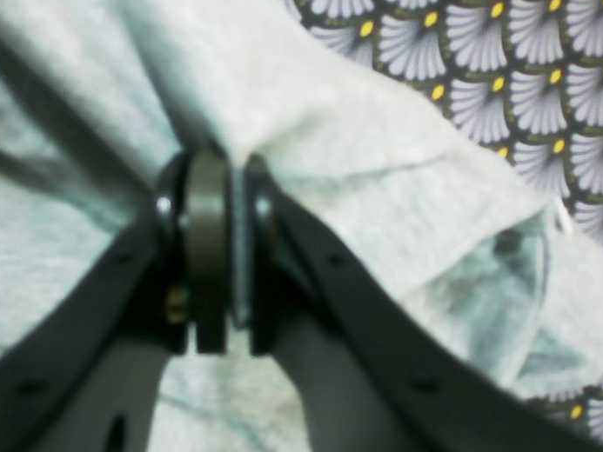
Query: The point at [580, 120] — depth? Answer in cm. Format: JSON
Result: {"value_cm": 21.4}
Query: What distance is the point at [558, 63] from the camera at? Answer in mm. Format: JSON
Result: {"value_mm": 208}
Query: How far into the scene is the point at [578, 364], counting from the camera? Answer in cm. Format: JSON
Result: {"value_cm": 17.7}
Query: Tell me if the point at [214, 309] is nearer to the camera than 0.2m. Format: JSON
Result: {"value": true}
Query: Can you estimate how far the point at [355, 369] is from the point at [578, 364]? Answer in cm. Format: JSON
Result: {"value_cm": 14.4}
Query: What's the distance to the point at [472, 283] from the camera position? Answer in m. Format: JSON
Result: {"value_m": 0.169}
